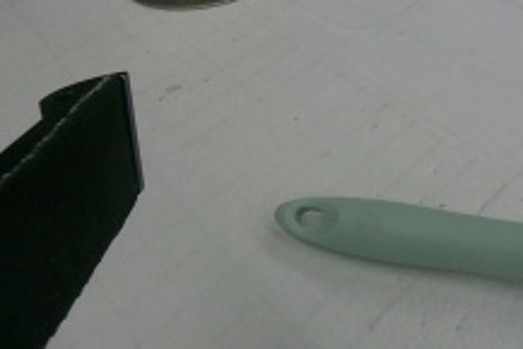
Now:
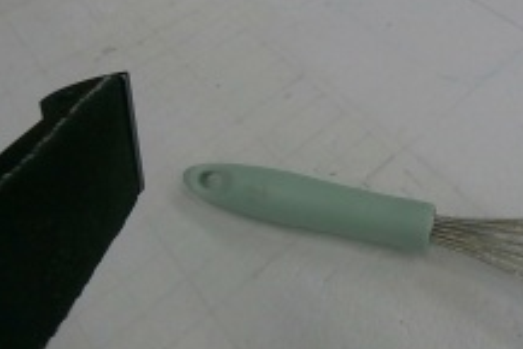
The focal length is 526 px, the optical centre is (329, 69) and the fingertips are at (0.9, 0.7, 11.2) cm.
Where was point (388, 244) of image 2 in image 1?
out of view
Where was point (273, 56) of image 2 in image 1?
[352, 86]
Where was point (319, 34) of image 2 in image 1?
[397, 62]
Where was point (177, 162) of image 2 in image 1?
[262, 200]
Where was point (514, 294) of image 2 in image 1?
out of view
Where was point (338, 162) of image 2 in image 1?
[445, 193]
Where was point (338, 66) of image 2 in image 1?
[425, 93]
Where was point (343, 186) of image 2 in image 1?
[467, 215]
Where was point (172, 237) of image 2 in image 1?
[268, 285]
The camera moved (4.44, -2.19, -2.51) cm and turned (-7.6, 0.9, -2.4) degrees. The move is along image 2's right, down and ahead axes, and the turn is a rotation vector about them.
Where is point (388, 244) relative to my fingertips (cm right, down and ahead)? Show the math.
Same point in image 1: out of view, so can't triangulate
Estimated depth ≈ 23.8 cm
Right of the camera = (x − centre x) × depth ÷ focal length = (388 − 329) × 23.8 ÷ 526 = 2.7 cm
Down from the camera = (y − centre y) × depth ÷ focal length = (244 − 69) × 23.8 ÷ 526 = 7.9 cm
Offset = (right, down, depth) − fingertips = (2.7, 7.9, 23.8) − (0.9, 0.7, 11.2) = (1.8, 7.2, 12.6) cm
If I closed now, would that point be between the fingertips? no
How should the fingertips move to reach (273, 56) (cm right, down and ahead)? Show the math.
Same point in image 1: (352, 86)
Lens distortion: small
Corrected for the turn = (352, 86) rotated by (7.6, -0.9, 2.4) degrees = (345, 17)
Parallax in x = 345 − 273 = 72 px
Pixels from centre = 345 − 329 = 16 px
Depth = (focal length × move right − pixels from centre × move ahead) ÷ parallax = (526 × 4.44 − 16 × (-2.51)) ÷ 72 = (2335.44 − (-40.16)) ÷ 72 = 2375.6 ÷ 72 = 33.0 cm
Right of the camera = (x − centre x) × depth ÷ focal length = (273 − 329) × 33.0 ÷ 526 = -3.5 cm
Down from the camera = (y − centre y) × depth ÷ focal length = (56 − 69) × 33.0 ÷ 526 = -0.8 cm
Offset = (right, down, depth) − fingertips = (-3.5, -0.8, 33.0) − (0.9, 0.7, 11.2) = (-4.4, -1.5, 21.8) cm
If I closed now, would that point be between the fingertips? no
